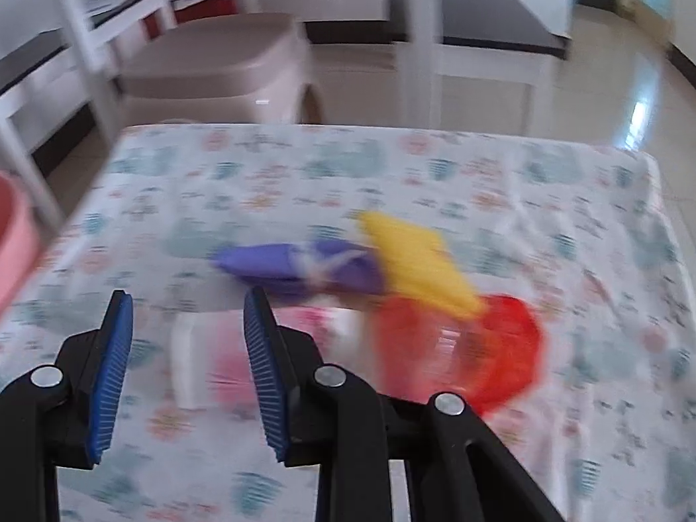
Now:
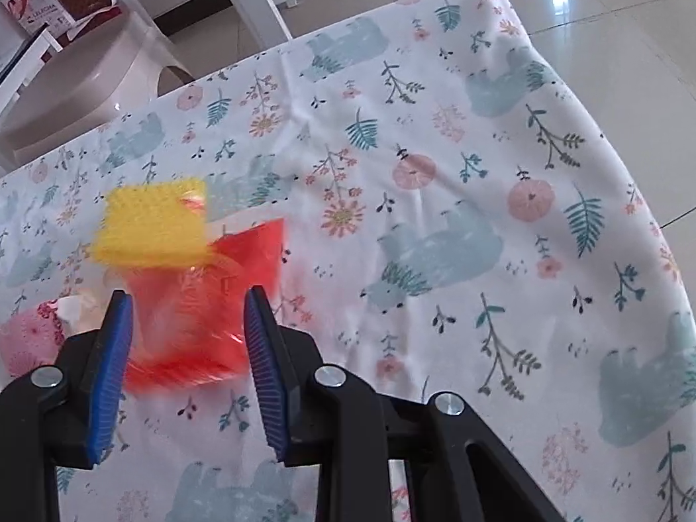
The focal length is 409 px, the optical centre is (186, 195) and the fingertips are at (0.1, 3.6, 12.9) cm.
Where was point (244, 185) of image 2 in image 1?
[472, 250]
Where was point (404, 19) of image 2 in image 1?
[593, 163]
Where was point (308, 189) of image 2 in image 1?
[526, 275]
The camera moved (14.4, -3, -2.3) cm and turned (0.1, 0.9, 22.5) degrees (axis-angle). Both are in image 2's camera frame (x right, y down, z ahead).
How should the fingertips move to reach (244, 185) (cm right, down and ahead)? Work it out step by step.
Same point in image 1: (472, 250)
Lens distortion: too large to triangulate
Depth by eye ≈ 23.5 cm
Right of the camera = (x - centre x) · depth / focal length = (244 - 186) · 23.5 / 409 = 3.3 cm
Down from the camera = (y - centre y) · depth / focal length = (185 - 195) · 23.5 / 409 = -0.6 cm
Offset = (right, down, depth) - fingertips = (3.3, -0.6, 23.5) - (0.1, 3.6, 12.9) = (3.2, -4.2, 10.6) cm
Between the fingers? no
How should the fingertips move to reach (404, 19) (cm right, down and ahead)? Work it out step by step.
Same point in image 1: (593, 163)
Lens distortion: too large to triangulate
Depth by eye ≈ 22.9 cm
Right of the camera ≈ 14.7 cm
Down from the camera ≈ -11.9 cm
Offset = (right, down, depth) - fingertips = (14.7, -11.9, 22.9) - (0.1, 3.6, 12.9) = (14.6, -15.5, 10.0) cm
Between the fingers? no
